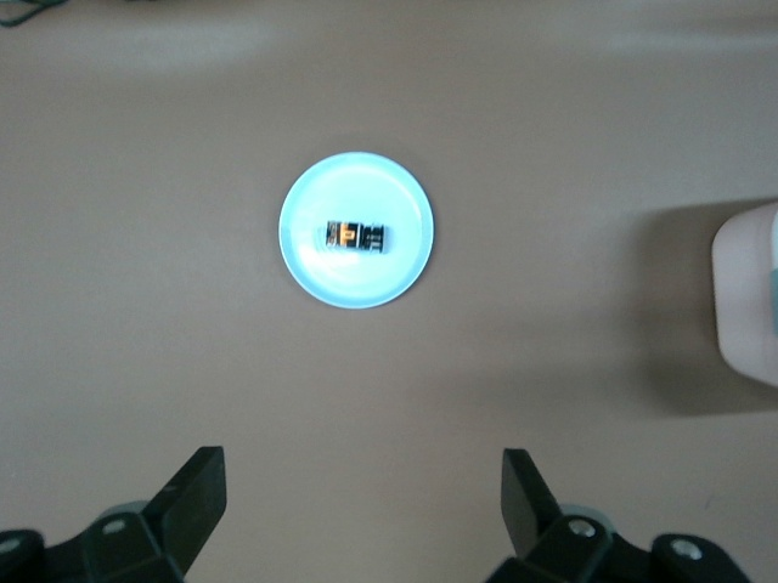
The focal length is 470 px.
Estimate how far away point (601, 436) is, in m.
0.580
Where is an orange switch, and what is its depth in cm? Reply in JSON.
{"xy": [355, 237], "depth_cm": 54.5}
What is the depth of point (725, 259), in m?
0.531
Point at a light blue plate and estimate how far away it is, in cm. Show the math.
Position in the image: (310, 260)
Edges: (356, 152), (356, 309)
Size in the image = 309 - 152 = 157 px
Real size ≈ 18.9 cm
Distance from the camera = focal length · real size / size in the image = 470 · 18.9 / 157 = 56.6 cm
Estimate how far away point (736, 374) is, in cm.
57.4
